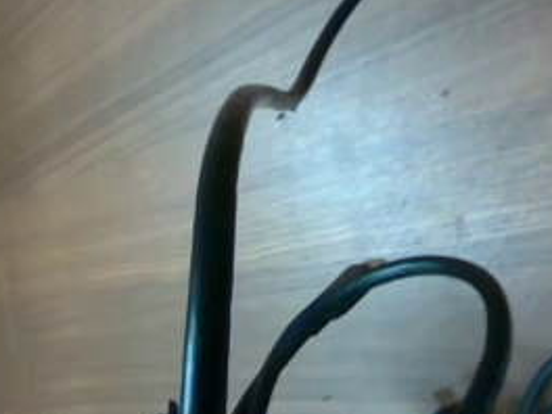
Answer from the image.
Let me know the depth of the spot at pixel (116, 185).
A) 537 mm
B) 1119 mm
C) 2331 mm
A
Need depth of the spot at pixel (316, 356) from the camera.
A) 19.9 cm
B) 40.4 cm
B
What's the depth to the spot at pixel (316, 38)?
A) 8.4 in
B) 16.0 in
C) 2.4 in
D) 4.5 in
B
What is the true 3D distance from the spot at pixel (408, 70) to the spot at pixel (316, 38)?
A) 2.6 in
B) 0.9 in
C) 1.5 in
A
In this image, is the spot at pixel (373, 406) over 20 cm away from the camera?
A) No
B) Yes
B
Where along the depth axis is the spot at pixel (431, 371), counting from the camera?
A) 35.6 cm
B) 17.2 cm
A
